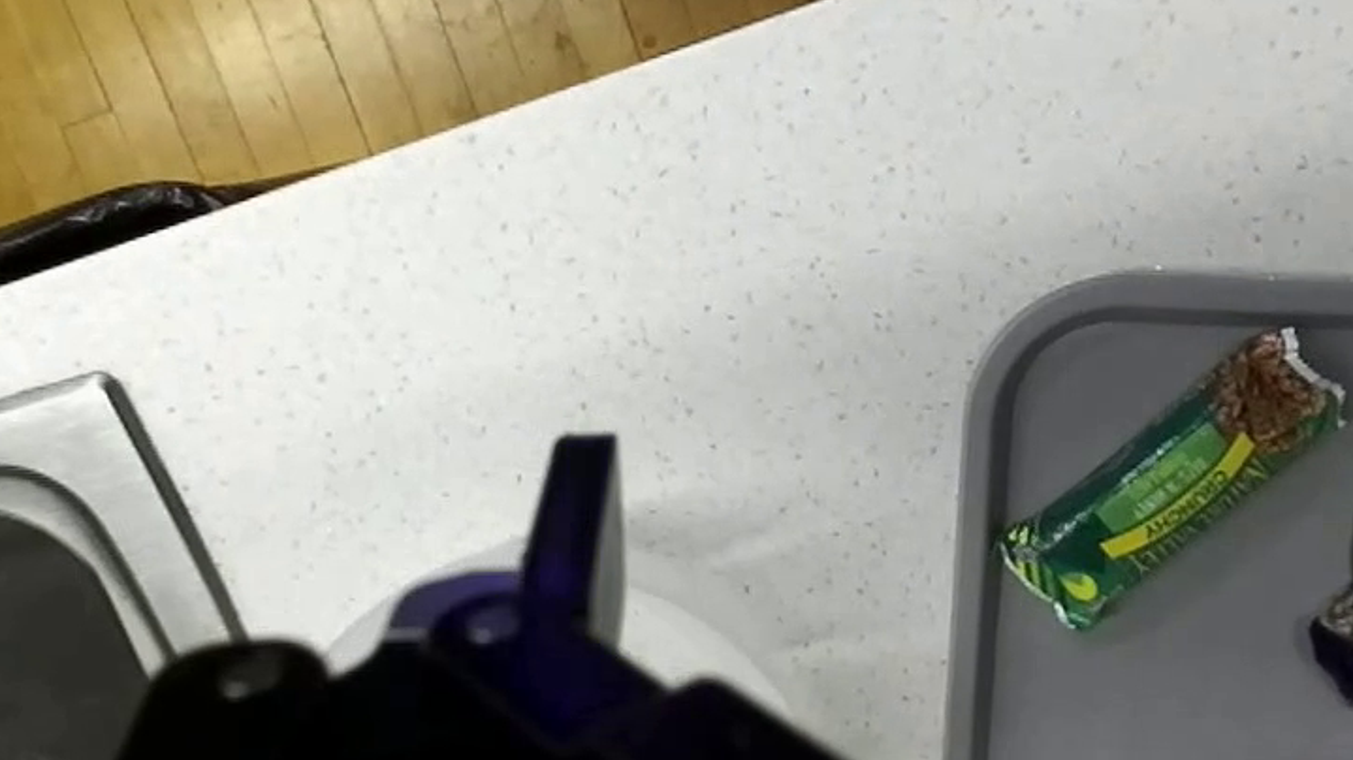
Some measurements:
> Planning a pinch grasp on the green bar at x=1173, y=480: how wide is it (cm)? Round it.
roughly 4 cm
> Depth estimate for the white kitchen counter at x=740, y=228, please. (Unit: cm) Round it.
It's about 52 cm away.
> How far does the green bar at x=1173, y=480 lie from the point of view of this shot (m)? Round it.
I'd say 0.50 m.
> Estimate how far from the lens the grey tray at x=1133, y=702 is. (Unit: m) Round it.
Close to 0.55 m.
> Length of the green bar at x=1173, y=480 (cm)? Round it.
Looks like 13 cm.
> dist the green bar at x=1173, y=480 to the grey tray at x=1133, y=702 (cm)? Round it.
That's roughly 11 cm.
